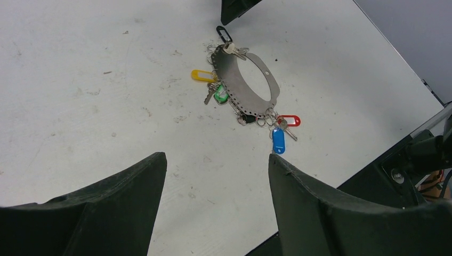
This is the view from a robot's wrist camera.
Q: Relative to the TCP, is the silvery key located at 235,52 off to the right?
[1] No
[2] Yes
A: [2] Yes
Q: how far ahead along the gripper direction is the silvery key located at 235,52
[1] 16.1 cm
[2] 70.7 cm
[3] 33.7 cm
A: [3] 33.7 cm
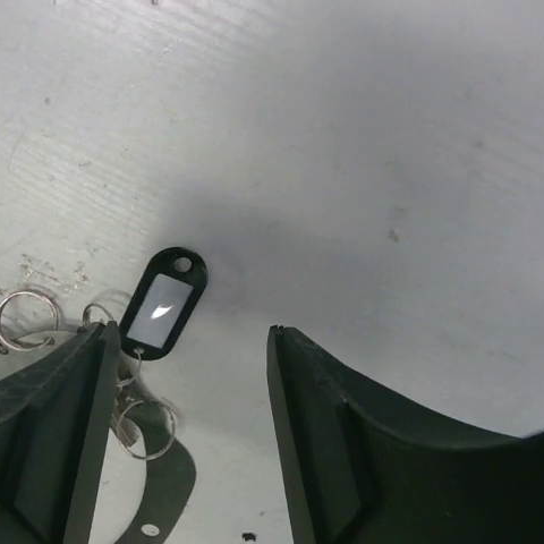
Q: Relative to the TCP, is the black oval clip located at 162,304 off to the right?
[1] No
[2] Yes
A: [1] No
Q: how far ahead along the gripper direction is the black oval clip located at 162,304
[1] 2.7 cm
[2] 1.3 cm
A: [1] 2.7 cm
